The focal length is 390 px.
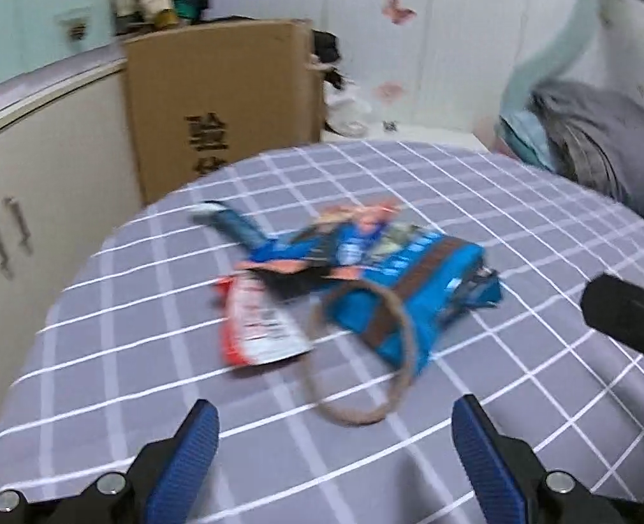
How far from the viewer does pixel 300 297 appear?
0.21m

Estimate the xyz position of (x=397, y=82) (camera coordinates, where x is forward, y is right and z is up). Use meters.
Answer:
(1.459, 0.299, 0.734)

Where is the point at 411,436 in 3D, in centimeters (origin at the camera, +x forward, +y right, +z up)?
(14.6, 3.7, -7.1)

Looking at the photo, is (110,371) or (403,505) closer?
(403,505)

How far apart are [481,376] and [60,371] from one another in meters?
0.21

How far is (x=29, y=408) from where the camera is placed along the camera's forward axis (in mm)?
145

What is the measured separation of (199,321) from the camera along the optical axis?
0.20 m

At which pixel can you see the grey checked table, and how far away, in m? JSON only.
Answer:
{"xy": [458, 514], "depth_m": 0.117}

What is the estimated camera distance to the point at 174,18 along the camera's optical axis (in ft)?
3.10

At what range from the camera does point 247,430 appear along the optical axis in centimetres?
14.8

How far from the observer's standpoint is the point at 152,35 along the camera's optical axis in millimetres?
772

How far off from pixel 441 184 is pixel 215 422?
29.9cm

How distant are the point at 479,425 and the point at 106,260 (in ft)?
0.81

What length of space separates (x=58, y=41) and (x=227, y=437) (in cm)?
97.8

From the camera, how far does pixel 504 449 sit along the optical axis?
0.08m

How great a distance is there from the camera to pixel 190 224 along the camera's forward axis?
276 millimetres

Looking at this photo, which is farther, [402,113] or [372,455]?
[402,113]

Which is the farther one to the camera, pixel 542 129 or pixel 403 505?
pixel 542 129
